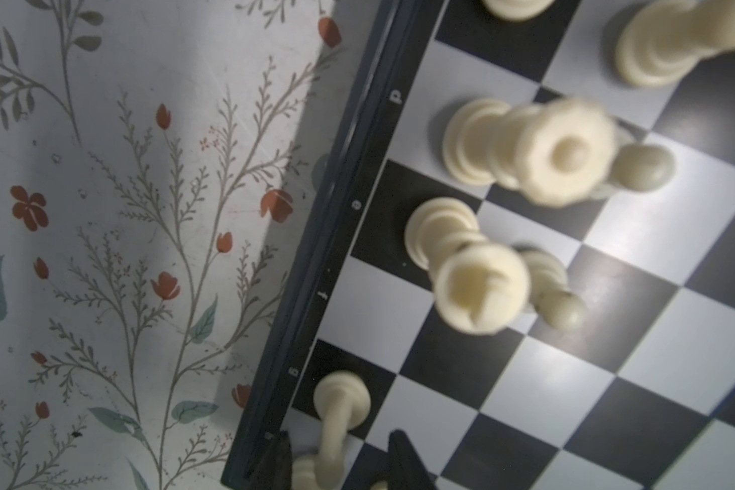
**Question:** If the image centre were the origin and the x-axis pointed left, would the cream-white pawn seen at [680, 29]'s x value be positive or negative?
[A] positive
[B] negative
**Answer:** [B] negative

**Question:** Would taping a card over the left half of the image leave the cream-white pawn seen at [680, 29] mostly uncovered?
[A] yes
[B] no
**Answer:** [A] yes

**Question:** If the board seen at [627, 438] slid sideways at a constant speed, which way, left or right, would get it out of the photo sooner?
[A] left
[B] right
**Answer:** [B] right

